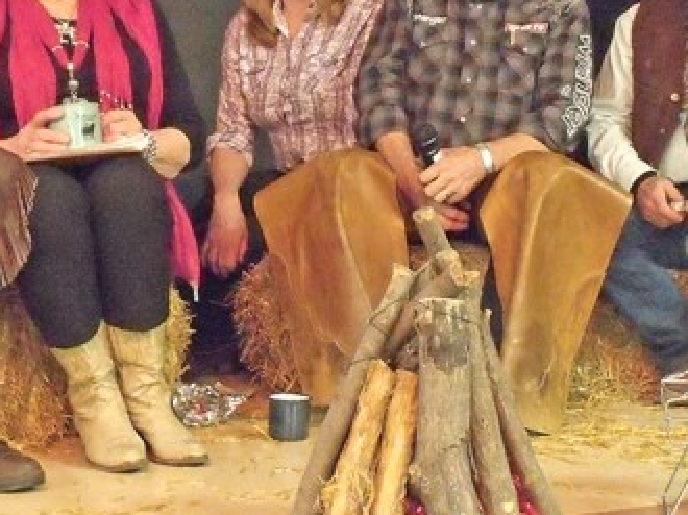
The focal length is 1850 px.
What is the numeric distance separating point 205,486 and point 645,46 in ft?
5.12

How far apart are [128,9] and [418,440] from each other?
1.36 m

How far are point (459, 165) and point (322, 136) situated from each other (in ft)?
1.66

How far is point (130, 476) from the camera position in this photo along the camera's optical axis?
342cm

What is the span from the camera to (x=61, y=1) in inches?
145

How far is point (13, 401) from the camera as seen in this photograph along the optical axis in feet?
11.8

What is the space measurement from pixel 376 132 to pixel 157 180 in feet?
2.29

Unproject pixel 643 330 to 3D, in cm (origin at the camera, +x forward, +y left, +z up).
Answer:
(403, -66, -16)

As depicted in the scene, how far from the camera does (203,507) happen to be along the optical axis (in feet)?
10.4

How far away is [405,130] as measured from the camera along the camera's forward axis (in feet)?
13.3

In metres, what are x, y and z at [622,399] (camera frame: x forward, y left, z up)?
(4.11, -0.62, -0.32)

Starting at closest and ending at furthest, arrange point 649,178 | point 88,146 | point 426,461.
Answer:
point 426,461, point 88,146, point 649,178

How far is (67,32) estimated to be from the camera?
3644 mm

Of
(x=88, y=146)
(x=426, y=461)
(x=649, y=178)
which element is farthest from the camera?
(x=649, y=178)

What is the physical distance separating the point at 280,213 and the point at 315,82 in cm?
47

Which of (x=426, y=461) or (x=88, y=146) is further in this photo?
(x=88, y=146)

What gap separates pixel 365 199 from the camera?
12.7ft

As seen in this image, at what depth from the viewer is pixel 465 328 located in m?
2.75

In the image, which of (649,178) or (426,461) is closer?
(426,461)

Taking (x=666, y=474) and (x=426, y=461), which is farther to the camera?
(x=666, y=474)

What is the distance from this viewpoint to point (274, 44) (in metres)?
4.33

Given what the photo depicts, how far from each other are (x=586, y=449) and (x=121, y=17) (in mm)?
1264

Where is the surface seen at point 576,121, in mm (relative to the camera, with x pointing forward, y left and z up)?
(4077, -515, 300)
